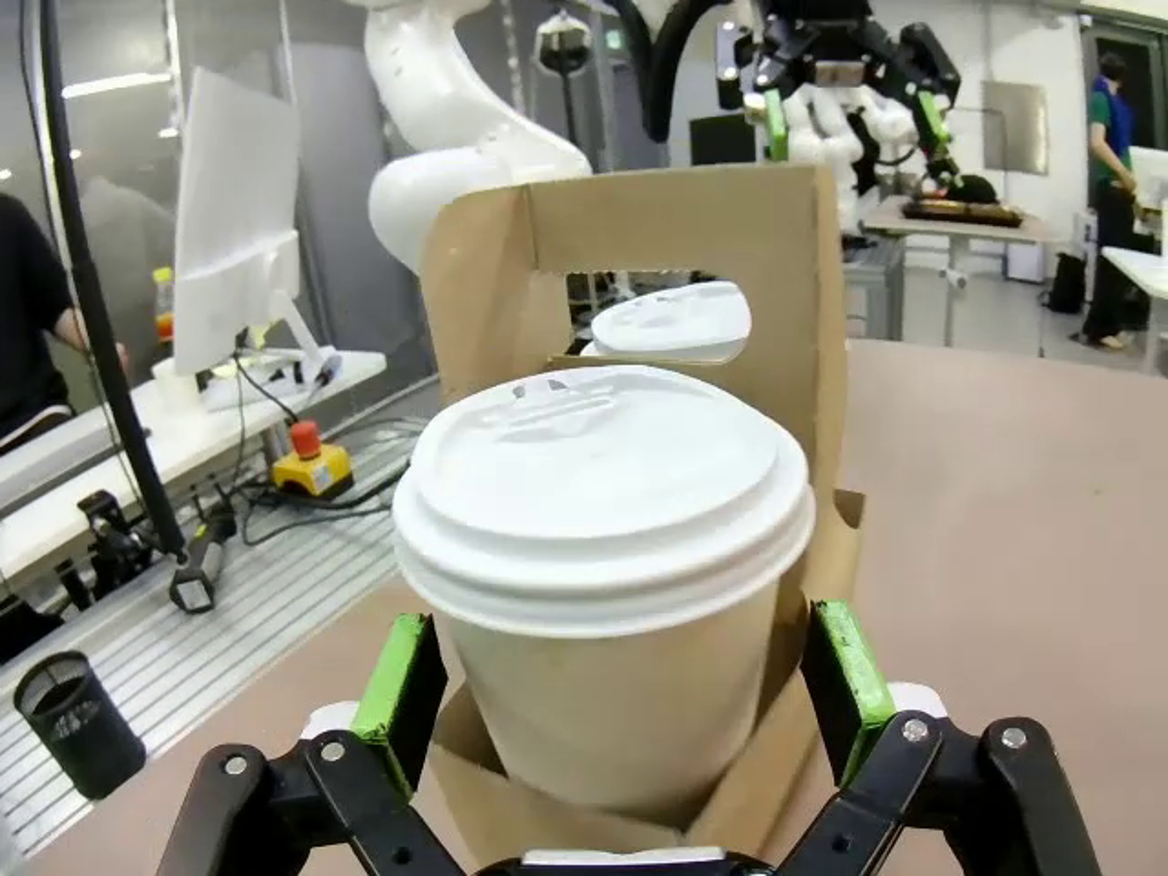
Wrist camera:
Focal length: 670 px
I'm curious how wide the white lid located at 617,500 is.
That'd be about 7.5 cm.
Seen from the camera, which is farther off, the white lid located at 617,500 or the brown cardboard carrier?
The farther one is the brown cardboard carrier.
